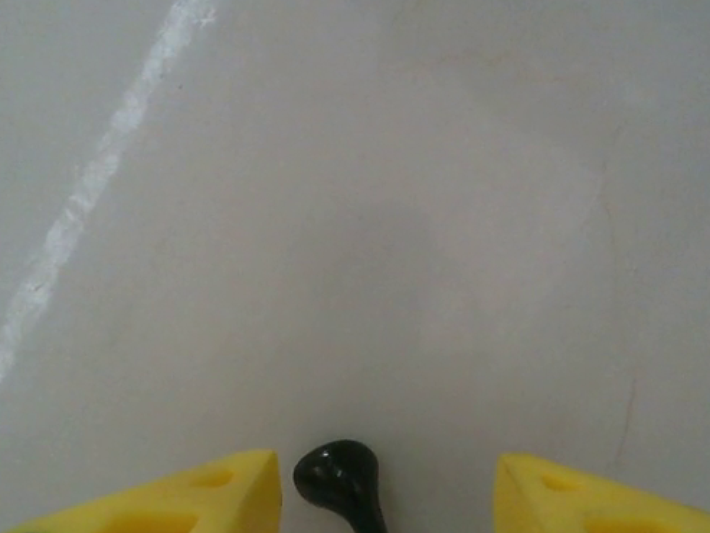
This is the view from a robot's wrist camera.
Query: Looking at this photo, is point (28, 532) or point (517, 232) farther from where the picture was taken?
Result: Point (517, 232)
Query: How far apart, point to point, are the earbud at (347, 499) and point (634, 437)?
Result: Approx. 6.2cm
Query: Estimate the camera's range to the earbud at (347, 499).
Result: Approx. 10.8cm
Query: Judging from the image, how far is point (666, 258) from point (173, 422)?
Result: Approx. 10.8cm
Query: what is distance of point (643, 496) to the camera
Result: Approx. 7.2cm
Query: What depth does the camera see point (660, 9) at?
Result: Approx. 11.5cm
